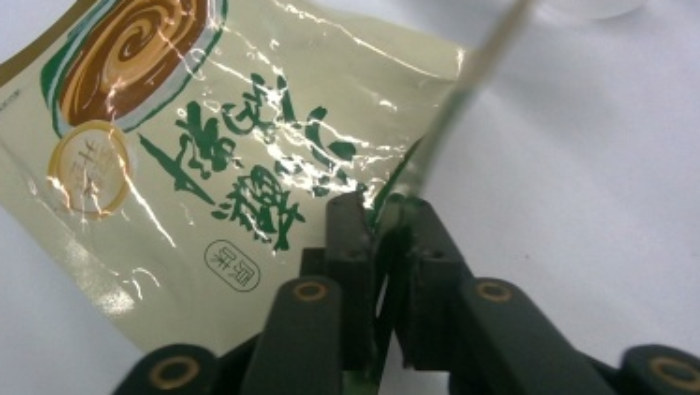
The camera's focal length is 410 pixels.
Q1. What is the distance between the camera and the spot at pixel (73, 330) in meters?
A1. 0.117 m

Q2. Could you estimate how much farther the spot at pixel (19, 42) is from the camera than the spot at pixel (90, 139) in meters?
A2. 0.029 m

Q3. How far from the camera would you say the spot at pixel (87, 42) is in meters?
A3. 0.128 m

